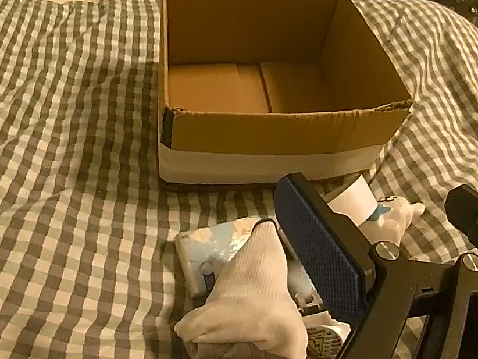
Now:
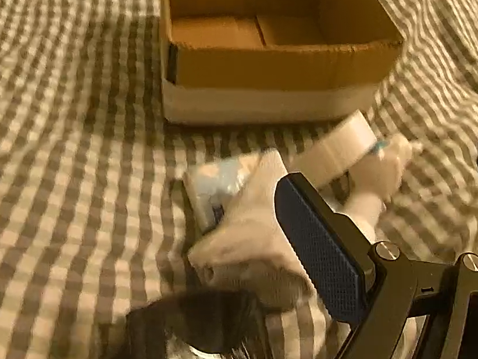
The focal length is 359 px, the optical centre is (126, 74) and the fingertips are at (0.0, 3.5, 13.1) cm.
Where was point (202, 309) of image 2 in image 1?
out of view
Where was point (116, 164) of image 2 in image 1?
[107, 226]
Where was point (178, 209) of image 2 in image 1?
[168, 273]
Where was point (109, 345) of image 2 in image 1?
out of view
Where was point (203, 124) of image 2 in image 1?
[199, 184]
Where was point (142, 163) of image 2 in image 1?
[134, 224]
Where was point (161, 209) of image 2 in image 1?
[151, 274]
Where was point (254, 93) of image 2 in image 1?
[252, 157]
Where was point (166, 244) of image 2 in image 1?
[153, 310]
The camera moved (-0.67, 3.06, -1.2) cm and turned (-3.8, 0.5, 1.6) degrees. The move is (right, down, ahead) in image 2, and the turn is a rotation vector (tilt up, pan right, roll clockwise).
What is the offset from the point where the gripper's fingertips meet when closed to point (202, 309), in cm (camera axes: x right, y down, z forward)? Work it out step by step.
In image 1: out of view, so can't triangulate
Depth by eye ≈ 13.7 cm
Right of the camera ≈ 3.5 cm
Down from the camera ≈ 10.8 cm
From the fingertips = (right, down, depth) − fingertips = (3.5, 10.8, 13.7) − (0.0, 3.5, 13.1) = (3.5, 7.3, 0.6) cm
Between the fingers? no
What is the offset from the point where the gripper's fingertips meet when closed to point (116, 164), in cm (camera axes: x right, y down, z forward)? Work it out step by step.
In image 1: (107, 226)
Lens distortion: too large to triangulate
Depth by eye ≈ 29.5 cm
Right of the camera ≈ -0.8 cm
Down from the camera ≈ 7.6 cm
From the fingertips = (right, down, depth) − fingertips = (-0.8, 7.6, 29.5) − (0.0, 3.5, 13.1) = (-0.8, 4.1, 16.4) cm
Between the fingers? no
